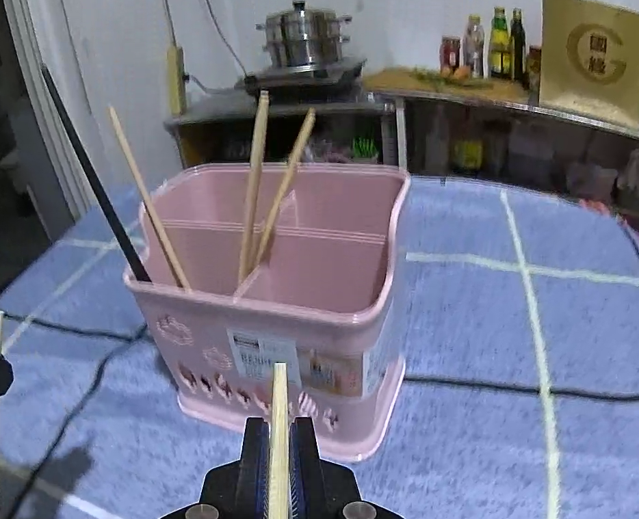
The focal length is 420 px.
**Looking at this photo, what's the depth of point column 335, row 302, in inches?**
9.0 in.

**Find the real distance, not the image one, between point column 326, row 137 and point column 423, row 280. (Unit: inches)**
37.3 in.

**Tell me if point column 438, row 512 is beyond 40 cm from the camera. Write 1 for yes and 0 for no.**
0

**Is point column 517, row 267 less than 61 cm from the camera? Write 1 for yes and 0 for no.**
1

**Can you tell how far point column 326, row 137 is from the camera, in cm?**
123.3 cm.

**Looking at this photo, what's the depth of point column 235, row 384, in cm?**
23.3 cm.

